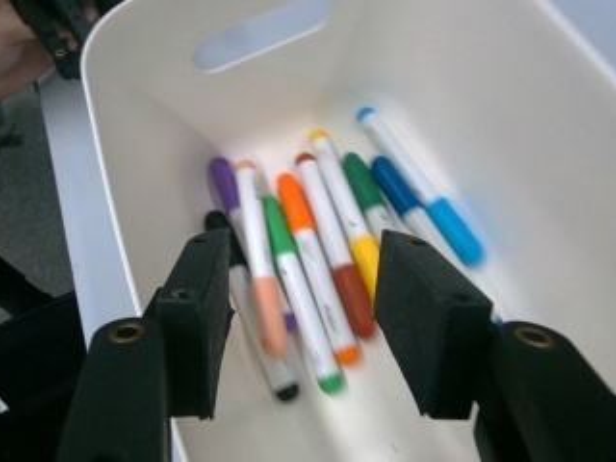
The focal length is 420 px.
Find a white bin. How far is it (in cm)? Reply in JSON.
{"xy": [534, 139], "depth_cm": 20.0}
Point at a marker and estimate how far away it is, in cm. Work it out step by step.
Position in the image: (445, 218)
Endpoints: (363, 108), (478, 262)
Apparent size = √((478 - 363)² + (262 - 108)²) = 192 px
Physical size ≈ 13.1 cm
Distance = focal length · physical size / apparent size = 420 · 13.1 / 192 = 28.7 cm
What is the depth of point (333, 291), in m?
0.257
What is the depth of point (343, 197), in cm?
27.7
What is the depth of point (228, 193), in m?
0.289
